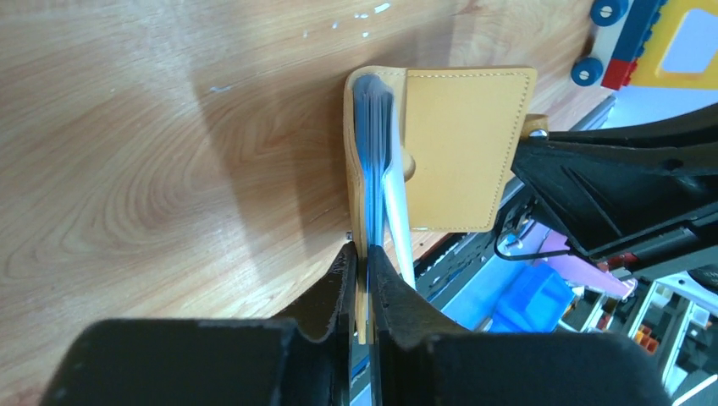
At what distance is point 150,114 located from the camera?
0.11 meters

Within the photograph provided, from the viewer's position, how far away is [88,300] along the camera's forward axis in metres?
0.12

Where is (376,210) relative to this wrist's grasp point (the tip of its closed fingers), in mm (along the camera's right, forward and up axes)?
(5, -19, 16)

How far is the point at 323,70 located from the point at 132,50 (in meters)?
0.07

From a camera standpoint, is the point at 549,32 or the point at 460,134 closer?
the point at 460,134

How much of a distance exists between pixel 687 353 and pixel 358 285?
5376mm

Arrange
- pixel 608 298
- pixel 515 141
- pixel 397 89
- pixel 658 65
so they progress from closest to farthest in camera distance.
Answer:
pixel 397 89 < pixel 515 141 < pixel 658 65 < pixel 608 298

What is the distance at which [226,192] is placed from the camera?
14.3cm

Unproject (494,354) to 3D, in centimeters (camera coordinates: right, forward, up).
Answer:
(1.1, 3.2, -1.3)

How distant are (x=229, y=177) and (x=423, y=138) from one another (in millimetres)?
94

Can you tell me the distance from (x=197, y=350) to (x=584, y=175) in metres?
0.22

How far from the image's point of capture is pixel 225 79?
12.1cm

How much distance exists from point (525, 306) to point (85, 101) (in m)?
0.80

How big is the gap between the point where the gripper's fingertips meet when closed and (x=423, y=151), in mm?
66

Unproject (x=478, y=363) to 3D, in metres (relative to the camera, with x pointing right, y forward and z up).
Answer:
(0.010, 0.031, -0.013)

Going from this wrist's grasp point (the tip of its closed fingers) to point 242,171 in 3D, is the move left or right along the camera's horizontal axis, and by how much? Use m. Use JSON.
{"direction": "left", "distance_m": 0.047}

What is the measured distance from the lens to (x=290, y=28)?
12.8 centimetres

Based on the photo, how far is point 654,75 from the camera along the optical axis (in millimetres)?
360

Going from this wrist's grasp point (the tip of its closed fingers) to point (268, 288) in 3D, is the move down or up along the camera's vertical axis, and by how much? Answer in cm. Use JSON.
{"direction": "down", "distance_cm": 2.5}

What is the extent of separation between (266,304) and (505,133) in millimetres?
152

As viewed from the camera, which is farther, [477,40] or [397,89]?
[477,40]

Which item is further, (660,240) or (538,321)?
(538,321)

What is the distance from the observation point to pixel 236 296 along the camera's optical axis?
17.7 centimetres

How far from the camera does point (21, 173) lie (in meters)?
0.09

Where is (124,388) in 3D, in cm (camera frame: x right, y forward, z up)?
(-2.0, 3.0, -1.5)

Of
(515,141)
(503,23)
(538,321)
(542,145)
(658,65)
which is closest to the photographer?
(515,141)

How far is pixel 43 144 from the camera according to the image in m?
0.09
